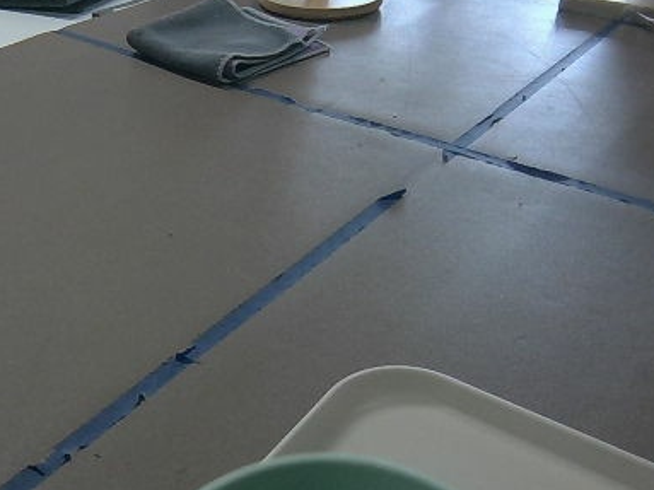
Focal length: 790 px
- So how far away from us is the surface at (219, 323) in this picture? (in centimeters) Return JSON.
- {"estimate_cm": 36.0}
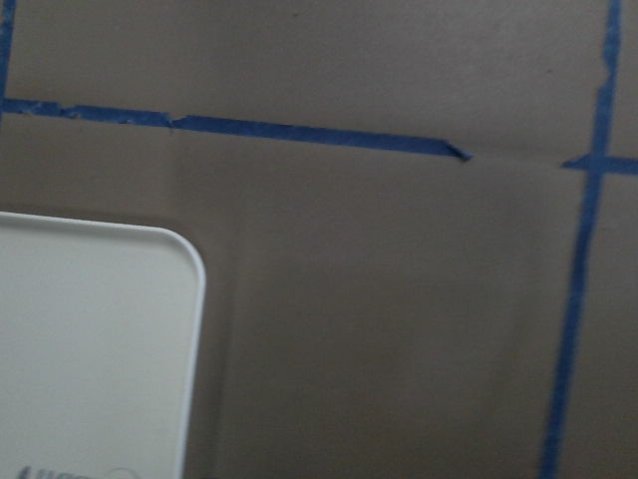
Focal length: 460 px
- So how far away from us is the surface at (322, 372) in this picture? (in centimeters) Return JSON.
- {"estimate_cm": 28.5}
